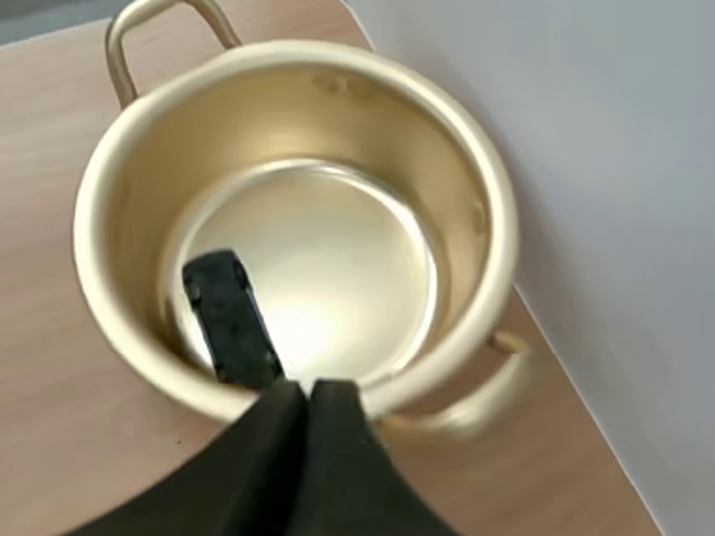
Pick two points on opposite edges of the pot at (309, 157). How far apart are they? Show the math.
True size ≈ 16.4 cm
Edges: (77, 195), (517, 227)
Size in the image = sqrt((517 - 77)^2 + (227 - 195)^2) = 441 px
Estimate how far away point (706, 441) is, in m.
0.246
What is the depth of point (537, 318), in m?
0.338
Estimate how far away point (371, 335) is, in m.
0.318
